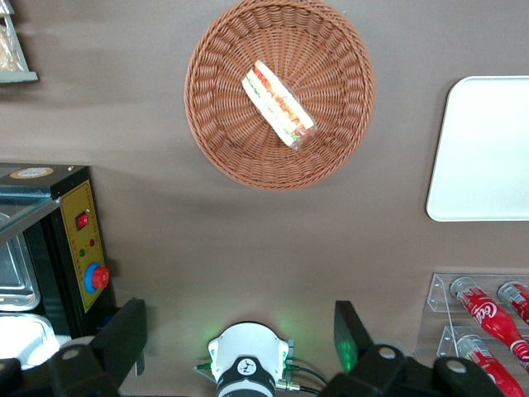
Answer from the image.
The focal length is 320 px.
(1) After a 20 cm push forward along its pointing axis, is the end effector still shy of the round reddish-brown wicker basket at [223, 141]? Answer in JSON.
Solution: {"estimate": true}
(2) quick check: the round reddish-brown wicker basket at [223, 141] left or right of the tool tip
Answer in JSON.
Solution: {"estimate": "left"}
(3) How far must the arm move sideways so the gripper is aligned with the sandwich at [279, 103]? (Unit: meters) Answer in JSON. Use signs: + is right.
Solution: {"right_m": 0.033}
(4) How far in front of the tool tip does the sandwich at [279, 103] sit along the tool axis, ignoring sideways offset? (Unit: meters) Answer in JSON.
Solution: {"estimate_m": 0.322}
